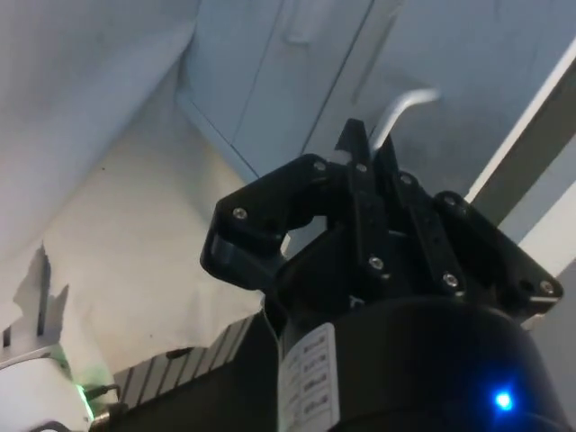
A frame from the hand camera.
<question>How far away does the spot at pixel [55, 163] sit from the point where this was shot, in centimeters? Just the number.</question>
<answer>50.2</answer>
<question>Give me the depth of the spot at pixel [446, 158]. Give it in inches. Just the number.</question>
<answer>12.5</answer>
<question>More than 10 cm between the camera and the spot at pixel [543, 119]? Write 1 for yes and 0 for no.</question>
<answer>1</answer>
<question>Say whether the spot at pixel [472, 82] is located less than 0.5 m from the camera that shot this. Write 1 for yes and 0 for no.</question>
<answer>1</answer>
